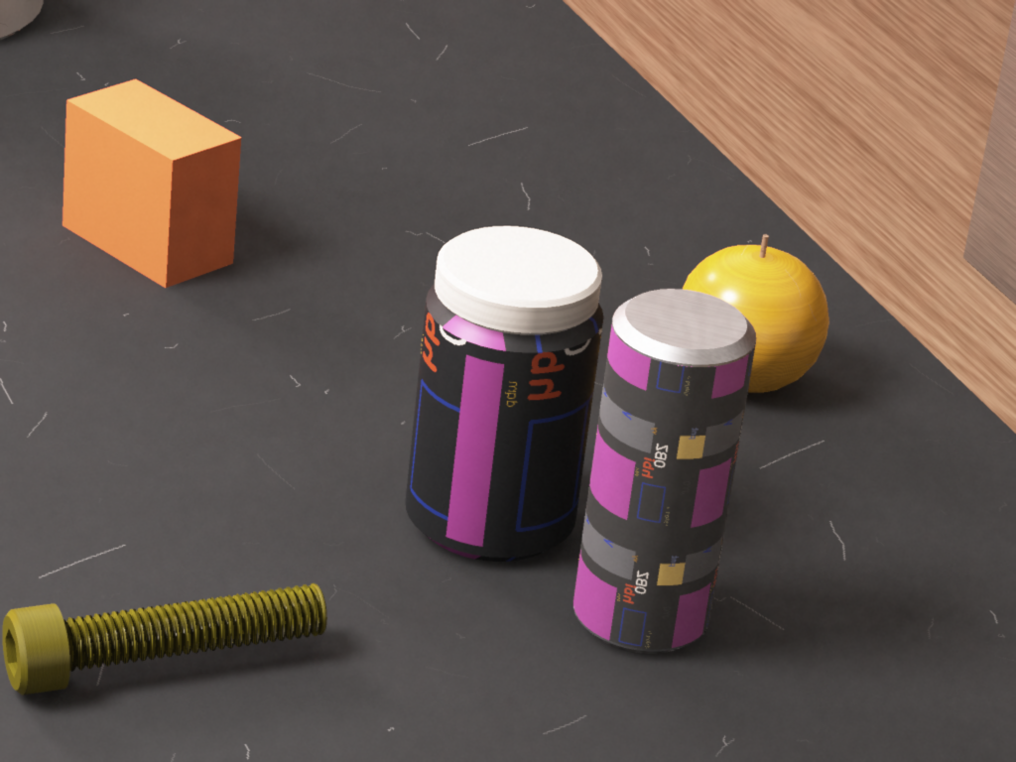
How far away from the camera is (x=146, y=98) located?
1379 mm

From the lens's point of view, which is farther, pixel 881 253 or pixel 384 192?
pixel 881 253

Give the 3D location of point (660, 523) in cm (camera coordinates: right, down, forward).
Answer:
(5.6, 5.3, 111.7)

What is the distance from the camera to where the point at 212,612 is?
1.104 m

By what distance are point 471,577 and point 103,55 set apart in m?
0.496

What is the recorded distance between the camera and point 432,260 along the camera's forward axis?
140.9 cm

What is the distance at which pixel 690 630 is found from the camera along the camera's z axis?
114.8cm

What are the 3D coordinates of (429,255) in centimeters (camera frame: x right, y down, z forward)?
(-3.7, -5.9, 141.3)

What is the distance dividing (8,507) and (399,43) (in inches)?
19.87

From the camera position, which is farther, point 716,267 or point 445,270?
point 716,267

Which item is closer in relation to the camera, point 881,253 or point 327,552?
point 327,552

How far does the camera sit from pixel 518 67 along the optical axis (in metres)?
1.608

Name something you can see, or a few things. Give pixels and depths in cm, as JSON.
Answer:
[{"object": "jar", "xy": [504, 393], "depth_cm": 115.0}, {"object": "can", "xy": [663, 469], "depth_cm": 110.5}]

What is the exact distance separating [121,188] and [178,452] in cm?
17.1

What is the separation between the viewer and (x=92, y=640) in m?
1.087

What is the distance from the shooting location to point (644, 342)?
3.570ft

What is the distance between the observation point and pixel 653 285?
141.1 centimetres

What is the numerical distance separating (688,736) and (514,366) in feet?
0.506
